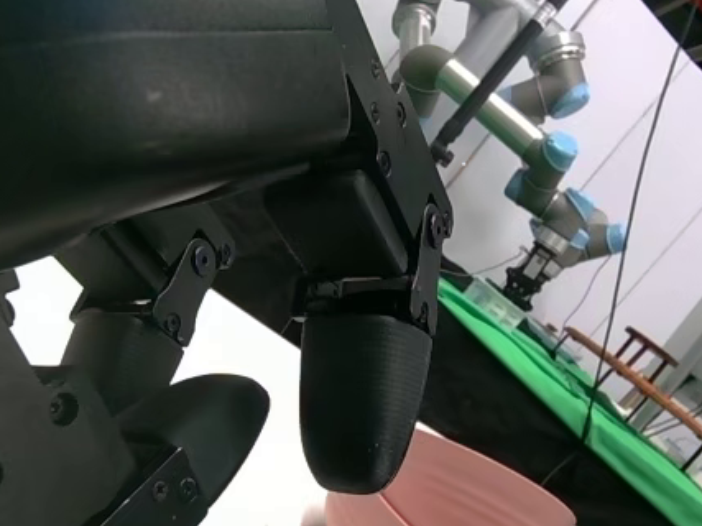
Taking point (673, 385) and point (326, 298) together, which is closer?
point (326, 298)

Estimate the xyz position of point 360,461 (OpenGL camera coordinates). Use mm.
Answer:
(2, -38, -123)

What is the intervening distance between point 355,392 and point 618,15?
228.4cm

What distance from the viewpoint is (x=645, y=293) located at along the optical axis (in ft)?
7.318

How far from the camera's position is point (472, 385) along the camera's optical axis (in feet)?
3.325

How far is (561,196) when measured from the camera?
142.4 centimetres

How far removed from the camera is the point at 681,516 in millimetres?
1056

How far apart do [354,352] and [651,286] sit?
7.684 feet

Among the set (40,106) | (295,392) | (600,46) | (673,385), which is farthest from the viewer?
(600,46)

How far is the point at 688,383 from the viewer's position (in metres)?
1.620

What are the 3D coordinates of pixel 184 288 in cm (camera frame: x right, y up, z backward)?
(-3.5, -0.6, -14.0)

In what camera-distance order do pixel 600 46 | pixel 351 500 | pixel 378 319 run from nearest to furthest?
pixel 378 319, pixel 351 500, pixel 600 46

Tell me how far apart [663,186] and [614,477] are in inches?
56.16

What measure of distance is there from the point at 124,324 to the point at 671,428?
164.0 centimetres

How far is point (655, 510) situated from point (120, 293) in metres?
1.154

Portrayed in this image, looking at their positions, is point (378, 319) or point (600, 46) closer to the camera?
point (378, 319)

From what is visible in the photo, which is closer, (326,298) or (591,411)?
(326,298)

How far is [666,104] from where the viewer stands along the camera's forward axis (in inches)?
84.15

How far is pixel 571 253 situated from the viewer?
153.1 centimetres

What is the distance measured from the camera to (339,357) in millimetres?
130

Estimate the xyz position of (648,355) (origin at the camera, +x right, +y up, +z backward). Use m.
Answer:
(0.648, -0.202, -1.392)

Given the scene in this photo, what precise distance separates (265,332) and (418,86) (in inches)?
46.85

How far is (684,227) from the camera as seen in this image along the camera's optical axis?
2.200m
